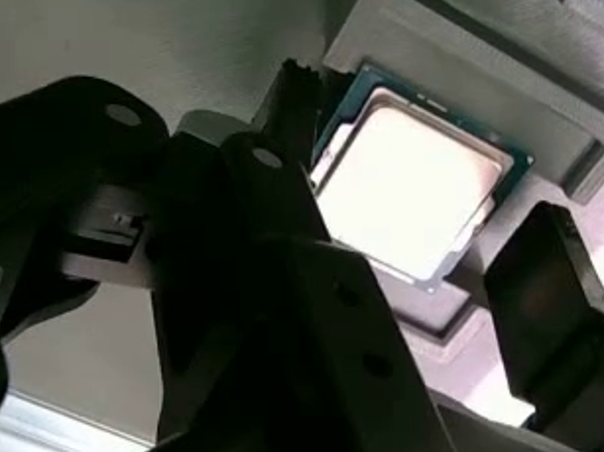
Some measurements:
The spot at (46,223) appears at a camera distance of 0.102 metres.
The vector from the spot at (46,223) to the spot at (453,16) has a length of 0.081 metres.
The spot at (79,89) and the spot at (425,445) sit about 0.072 metres from each other.
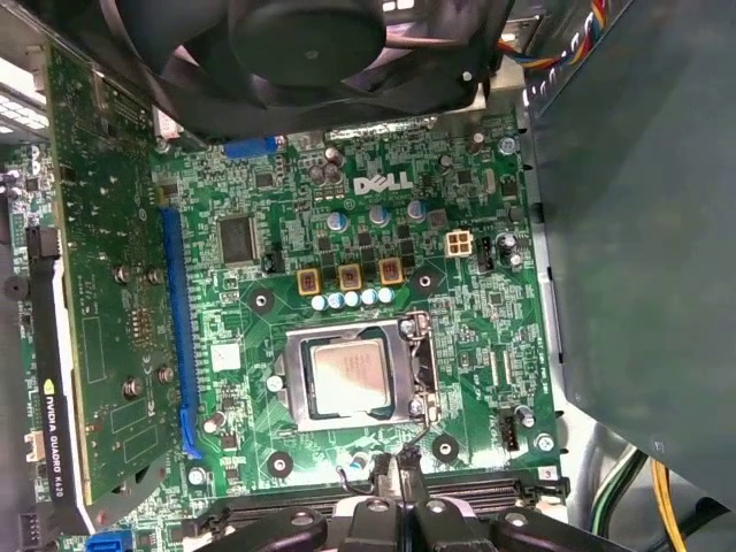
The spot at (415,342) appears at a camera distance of 0.203 metres.
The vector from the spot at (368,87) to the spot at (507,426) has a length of 0.146 metres.
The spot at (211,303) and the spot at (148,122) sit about 0.084 metres from each other.
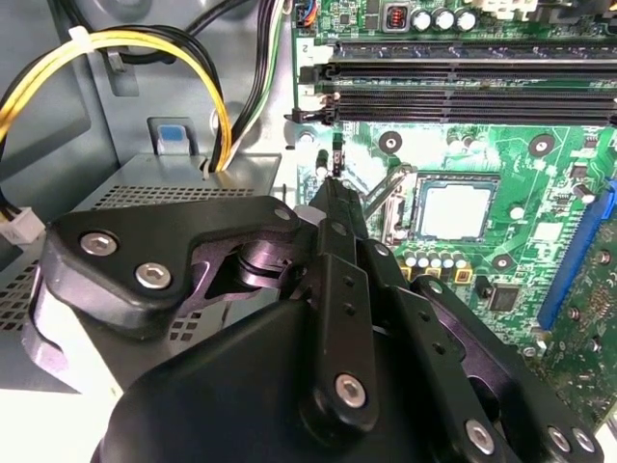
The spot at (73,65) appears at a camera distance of 0.189 metres.
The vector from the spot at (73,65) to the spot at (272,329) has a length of 0.186 metres.
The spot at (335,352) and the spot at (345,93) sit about 0.141 metres from each other.
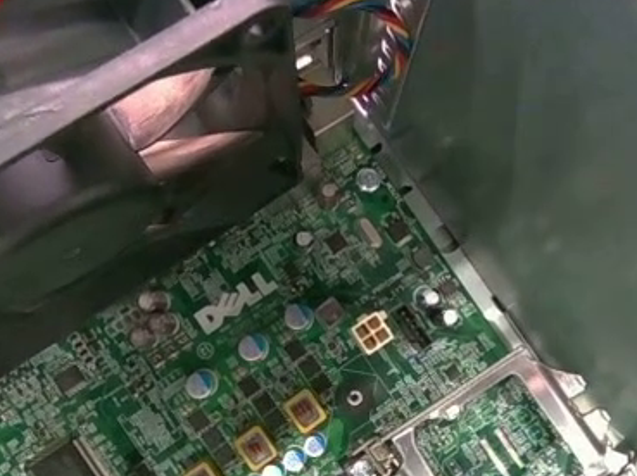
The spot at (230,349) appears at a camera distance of 0.217 metres.
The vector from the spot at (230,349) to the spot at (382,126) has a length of 0.088 metres.
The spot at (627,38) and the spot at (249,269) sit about 0.149 metres from each other.
